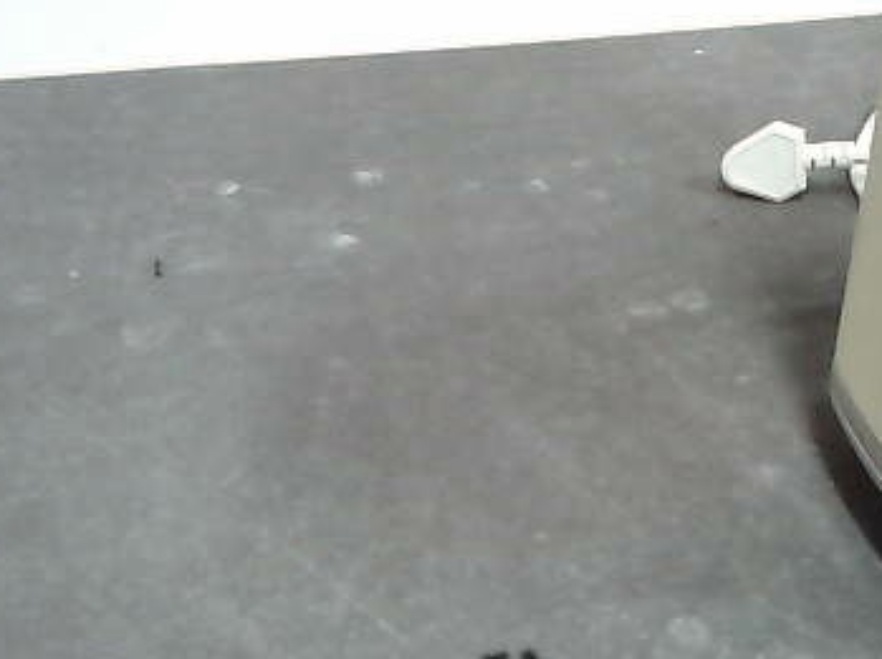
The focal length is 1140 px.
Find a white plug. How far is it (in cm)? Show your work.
Position in the image: (774, 160)
Opposite edges: (797, 128), (801, 191)
Size in pixels = sqrt((801 - 797)^2 + (191 - 128)^2) = 63 px
Physical size ≈ 2.8 cm
Distance = focal length * physical size / size in pixels = 1140 * 2.8 / 63 = 50.7 cm
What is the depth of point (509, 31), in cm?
71.5
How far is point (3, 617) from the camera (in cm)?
30.0
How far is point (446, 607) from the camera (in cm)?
30.1
